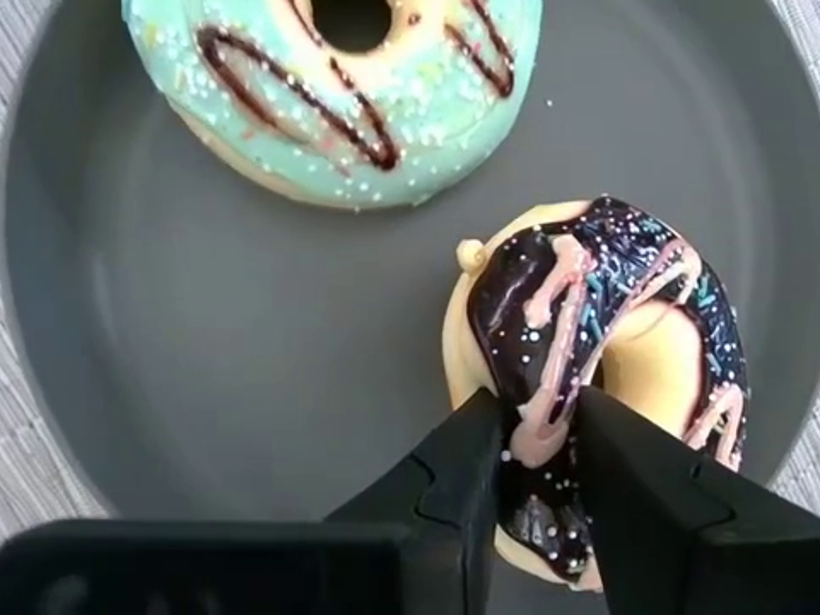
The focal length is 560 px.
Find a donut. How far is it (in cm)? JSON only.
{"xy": [354, 128], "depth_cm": 10.9}
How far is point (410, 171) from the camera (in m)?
0.115
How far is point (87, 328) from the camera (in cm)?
11.6
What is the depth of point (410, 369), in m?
0.141
